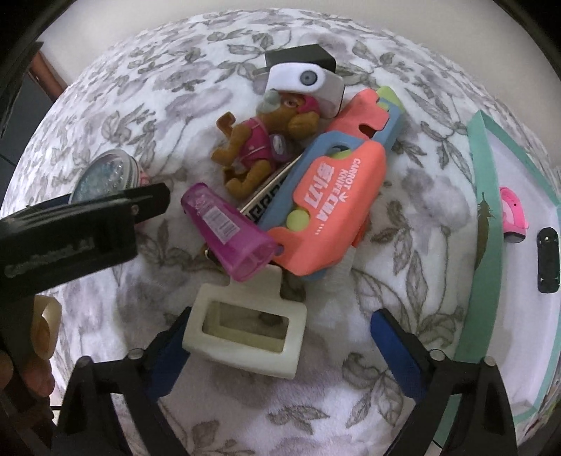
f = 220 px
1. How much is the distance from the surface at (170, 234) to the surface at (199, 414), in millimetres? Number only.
117
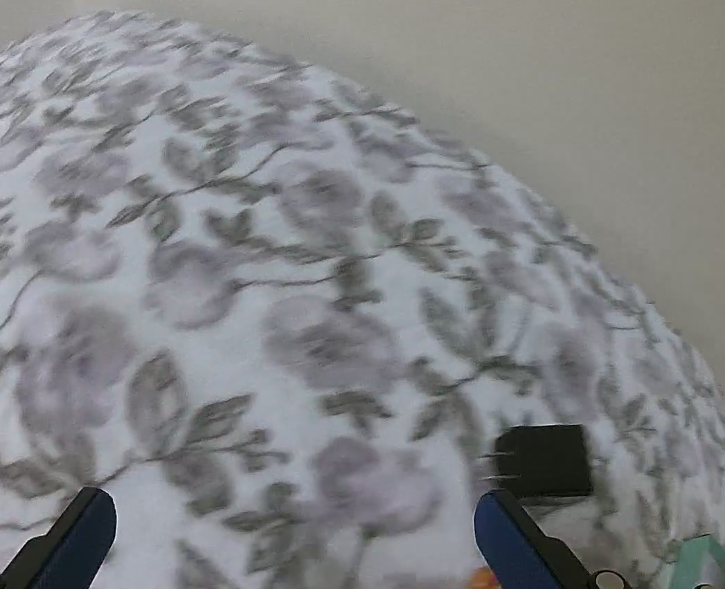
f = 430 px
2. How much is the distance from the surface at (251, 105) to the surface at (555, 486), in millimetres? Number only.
360
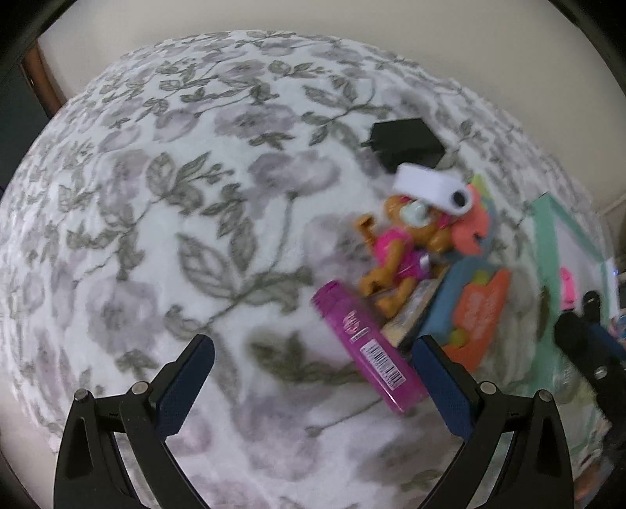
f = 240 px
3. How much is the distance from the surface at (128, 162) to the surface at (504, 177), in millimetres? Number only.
395
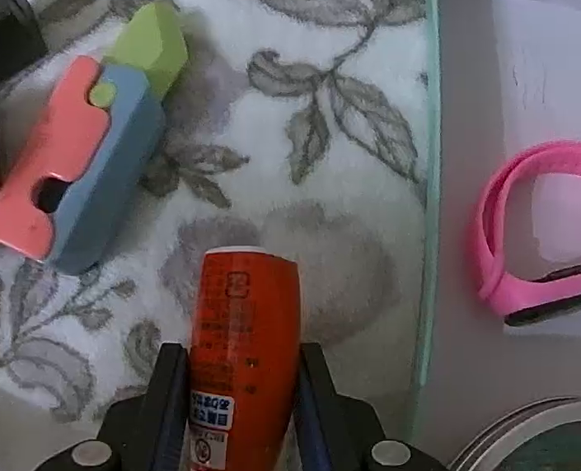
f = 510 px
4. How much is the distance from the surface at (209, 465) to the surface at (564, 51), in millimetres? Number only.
181
